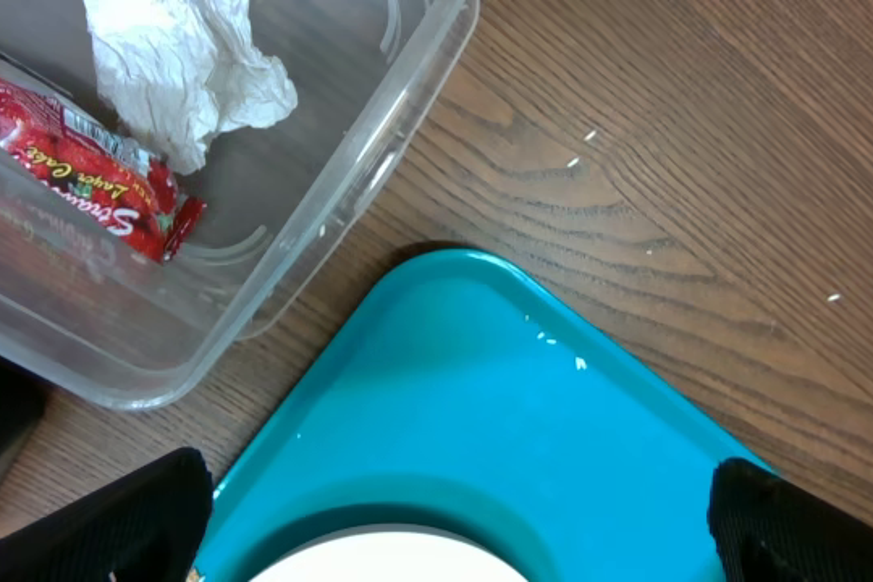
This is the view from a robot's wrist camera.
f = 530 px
The gripper is lined up with the red snack wrapper @ <92, 164> once it moves 135 mm to the left and 31 mm up.
Looking through the camera, the red snack wrapper @ <92, 164> is about 191 mm away.
